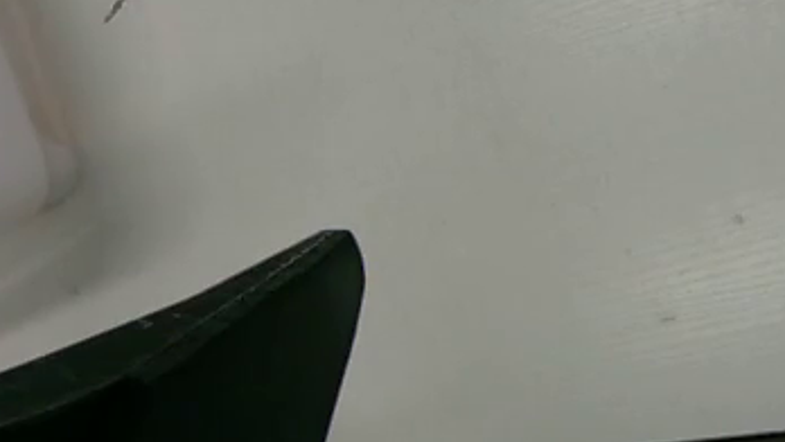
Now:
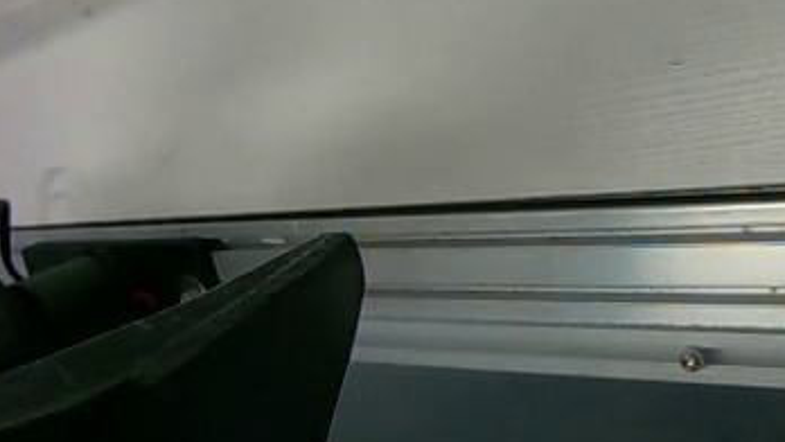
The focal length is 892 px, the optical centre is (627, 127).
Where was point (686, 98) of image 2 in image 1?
[681, 351]
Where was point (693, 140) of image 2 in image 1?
[692, 392]
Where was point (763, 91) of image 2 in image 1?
[755, 341]
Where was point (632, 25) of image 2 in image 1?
[620, 284]
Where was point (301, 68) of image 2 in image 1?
hidden
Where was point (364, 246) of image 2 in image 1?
out of view
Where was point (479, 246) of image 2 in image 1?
out of view
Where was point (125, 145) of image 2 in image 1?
hidden
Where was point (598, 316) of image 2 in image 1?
out of view
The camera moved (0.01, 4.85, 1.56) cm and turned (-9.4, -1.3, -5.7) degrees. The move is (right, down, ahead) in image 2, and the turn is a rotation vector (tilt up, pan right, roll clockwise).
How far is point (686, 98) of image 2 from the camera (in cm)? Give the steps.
Match in image 1: (681, 351)
Lens distortion: small
Corrected for the turn = (681, 351) rotated by (9.4, 1.3, 5.7) degrees = (685, 206)
Parallax in y = 206 - 98 = 108 px
Pixels from centre = 206 - 127 = 79 px
Depth = (focal length × move down - pixels from centre × move ahead) / parallax = (892 × 4.85 - 79 × 1.56) / 108 = (4326.2 - 123.24) / 108 = 4202.96 / 108 = 38.9 cm
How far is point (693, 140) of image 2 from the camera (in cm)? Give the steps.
Match in image 1: (692, 392)
Lens distortion: small
Corrected for the turn = (692, 392) rotated by (9.4, 1.3, 5.7) degrees = (691, 245)
Parallax in y = 245 - 140 = 105 px
Pixels from centre = 245 - 127 = 118 px
Depth = (focal length × move down - pixels from centre × move ahead) / parallax = (892 × 4.85 - 118 × 1.56) / 105 = (4326.2 - 184.08) / 105 = 4142.12 / 105 = 39.4 cm
